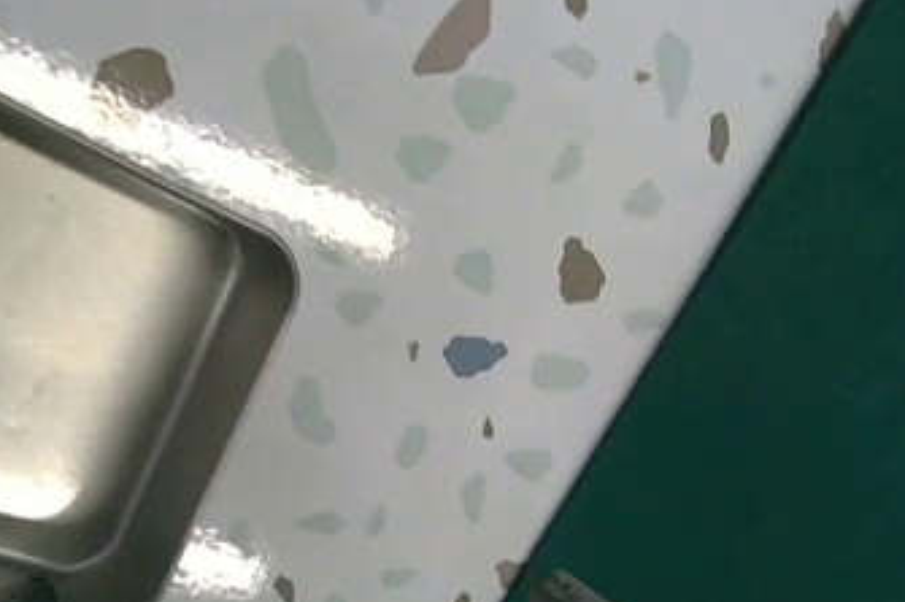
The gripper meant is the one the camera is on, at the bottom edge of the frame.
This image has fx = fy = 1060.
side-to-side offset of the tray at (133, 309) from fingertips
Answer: 38 millimetres to the left or so.
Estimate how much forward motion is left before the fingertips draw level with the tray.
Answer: That'd be 86 millimetres.
